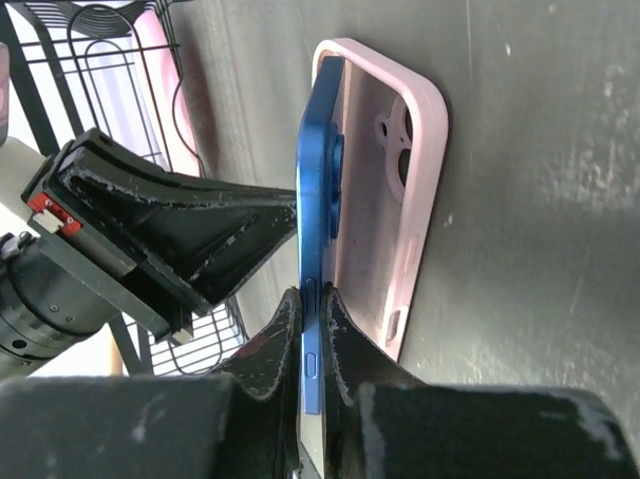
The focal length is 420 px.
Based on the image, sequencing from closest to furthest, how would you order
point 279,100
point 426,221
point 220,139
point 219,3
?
point 426,221, point 279,100, point 219,3, point 220,139

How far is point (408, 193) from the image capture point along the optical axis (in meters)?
0.133

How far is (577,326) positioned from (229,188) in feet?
0.561

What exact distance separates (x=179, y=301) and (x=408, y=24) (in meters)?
0.164

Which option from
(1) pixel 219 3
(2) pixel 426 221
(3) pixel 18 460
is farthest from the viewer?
(1) pixel 219 3

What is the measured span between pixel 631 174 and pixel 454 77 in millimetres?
54

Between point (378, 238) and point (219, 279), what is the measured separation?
0.093m

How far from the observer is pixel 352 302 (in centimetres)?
22.9

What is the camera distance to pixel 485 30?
101mm

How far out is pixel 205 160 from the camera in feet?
1.879

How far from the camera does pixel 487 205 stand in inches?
4.62

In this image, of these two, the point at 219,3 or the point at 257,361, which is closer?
the point at 257,361

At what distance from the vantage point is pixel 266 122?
28.4 centimetres

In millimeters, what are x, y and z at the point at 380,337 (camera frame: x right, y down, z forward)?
(27, 44, 185)

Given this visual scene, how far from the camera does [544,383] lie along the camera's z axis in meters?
0.116

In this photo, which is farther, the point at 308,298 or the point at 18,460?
the point at 308,298

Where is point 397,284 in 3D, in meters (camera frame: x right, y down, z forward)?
(0.030, 0.017, 0.160)

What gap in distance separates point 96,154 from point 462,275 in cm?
17.1

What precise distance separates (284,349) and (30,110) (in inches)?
13.36

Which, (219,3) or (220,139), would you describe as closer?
(219,3)

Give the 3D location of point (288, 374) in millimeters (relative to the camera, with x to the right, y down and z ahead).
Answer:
(-6, 25, 76)

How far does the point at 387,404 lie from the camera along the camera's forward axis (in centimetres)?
3.3

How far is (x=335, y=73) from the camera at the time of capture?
137 mm
